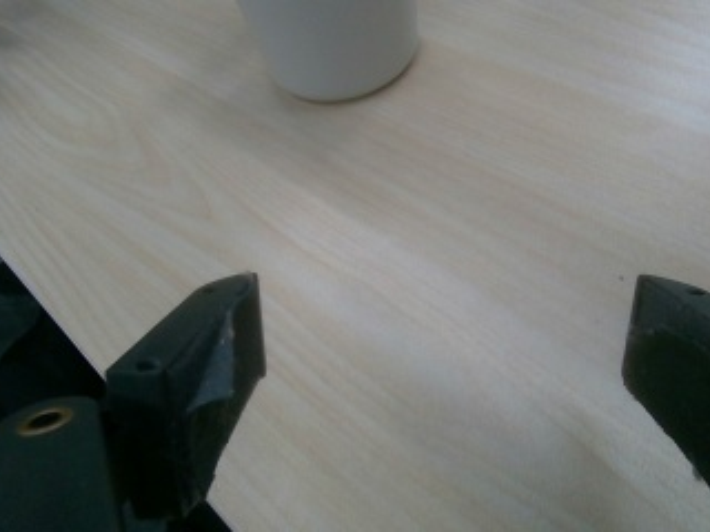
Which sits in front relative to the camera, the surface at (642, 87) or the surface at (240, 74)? surface at (642, 87)
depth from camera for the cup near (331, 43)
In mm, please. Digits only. 183
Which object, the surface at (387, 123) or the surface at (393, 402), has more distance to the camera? surface at (387, 123)
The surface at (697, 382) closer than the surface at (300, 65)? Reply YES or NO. YES
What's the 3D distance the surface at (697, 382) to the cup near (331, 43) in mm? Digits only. 164
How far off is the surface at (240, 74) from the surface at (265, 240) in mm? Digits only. 103
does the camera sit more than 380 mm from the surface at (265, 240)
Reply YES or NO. NO
